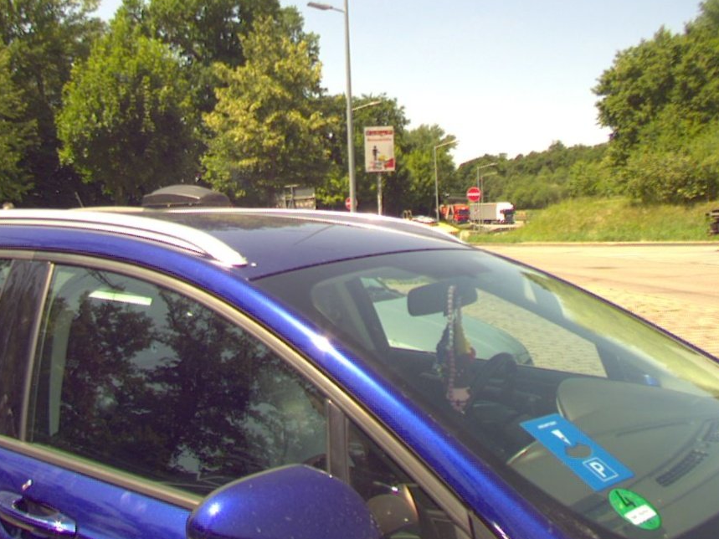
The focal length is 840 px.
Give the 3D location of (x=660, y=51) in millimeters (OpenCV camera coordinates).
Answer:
(16321, -11801, 48795)

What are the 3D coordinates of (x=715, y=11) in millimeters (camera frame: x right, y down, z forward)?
(20287, -14694, 51648)

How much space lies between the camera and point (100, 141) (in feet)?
108

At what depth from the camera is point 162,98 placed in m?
33.5

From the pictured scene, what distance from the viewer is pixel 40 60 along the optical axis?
43401 mm

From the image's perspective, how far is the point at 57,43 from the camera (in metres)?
45.4

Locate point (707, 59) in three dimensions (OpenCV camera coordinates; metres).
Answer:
(18.33, -11.05, 47.87)

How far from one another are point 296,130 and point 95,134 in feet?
41.6

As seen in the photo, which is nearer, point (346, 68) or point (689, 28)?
point (346, 68)

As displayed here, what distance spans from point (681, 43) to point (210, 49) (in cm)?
3656

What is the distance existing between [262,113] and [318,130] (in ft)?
5.74

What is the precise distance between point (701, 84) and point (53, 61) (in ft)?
124

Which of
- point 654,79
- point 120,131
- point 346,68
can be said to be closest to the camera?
point 346,68

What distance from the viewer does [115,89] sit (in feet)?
110

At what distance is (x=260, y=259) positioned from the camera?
8.37ft

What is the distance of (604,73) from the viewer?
51694mm

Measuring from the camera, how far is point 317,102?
79.5 feet

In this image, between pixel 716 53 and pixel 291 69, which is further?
pixel 716 53

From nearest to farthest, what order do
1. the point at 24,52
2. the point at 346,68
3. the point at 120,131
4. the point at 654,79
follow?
the point at 346,68, the point at 120,131, the point at 24,52, the point at 654,79

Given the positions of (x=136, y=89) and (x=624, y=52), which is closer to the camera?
(x=136, y=89)

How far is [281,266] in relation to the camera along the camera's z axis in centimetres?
258

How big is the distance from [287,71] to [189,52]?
4954cm

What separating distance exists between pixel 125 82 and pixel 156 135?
256cm
